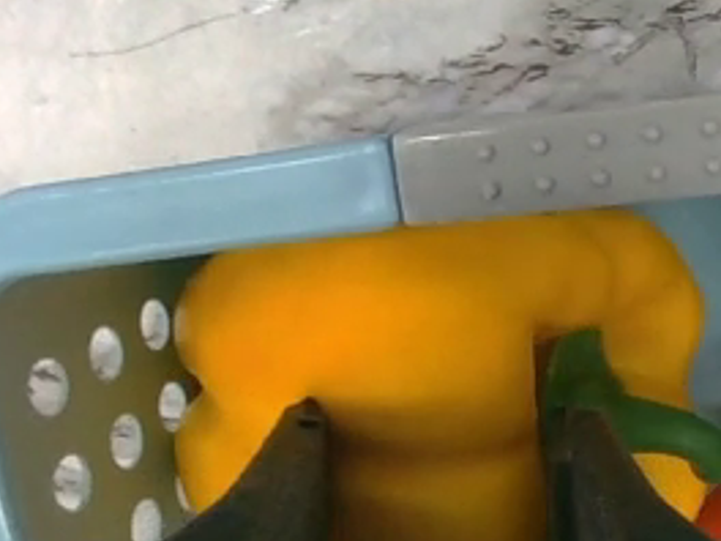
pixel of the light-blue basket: (148, 211)
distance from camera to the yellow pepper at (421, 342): 0.136 m
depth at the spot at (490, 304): 0.137 m
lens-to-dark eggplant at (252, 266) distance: Not visible
